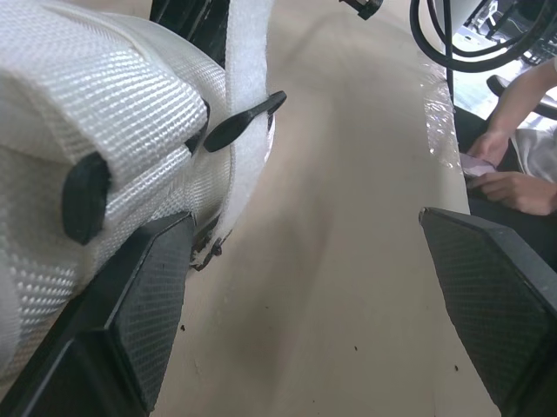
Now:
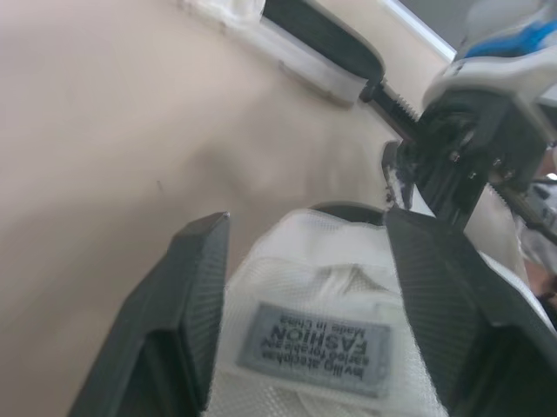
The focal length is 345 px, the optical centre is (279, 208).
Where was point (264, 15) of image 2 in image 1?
out of view
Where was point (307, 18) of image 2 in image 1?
out of view
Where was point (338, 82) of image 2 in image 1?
out of view
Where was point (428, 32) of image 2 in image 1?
out of view
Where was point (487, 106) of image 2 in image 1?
out of view
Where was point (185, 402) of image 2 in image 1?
on the gripper
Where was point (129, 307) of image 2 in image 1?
on the gripper
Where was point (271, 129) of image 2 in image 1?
out of view
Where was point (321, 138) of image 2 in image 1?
out of view
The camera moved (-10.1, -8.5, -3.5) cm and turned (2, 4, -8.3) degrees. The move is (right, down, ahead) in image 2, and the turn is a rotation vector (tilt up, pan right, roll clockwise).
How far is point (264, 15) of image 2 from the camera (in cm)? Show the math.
Same point in image 1: out of view, so can't triangulate
Estimated depth ≈ 23.7 cm
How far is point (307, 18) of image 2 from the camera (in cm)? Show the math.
Same point in image 1: out of view, so can't triangulate
Estimated depth ≈ 25.4 cm
